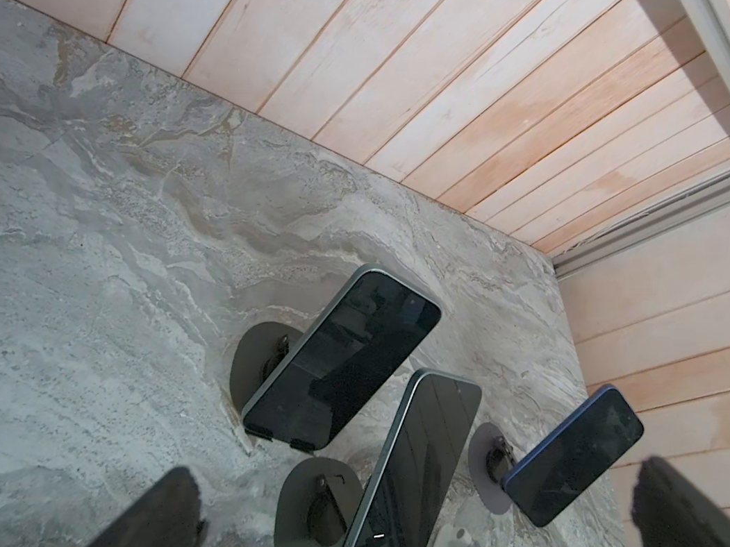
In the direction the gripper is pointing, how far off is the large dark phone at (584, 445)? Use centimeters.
25.9 centimetres
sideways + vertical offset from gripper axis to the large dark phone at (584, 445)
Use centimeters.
17.3 centimetres right and 30.8 centimetres down
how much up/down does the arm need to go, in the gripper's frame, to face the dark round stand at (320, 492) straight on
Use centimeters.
25.0 centimetres down
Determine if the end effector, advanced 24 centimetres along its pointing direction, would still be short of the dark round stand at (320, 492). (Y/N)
N
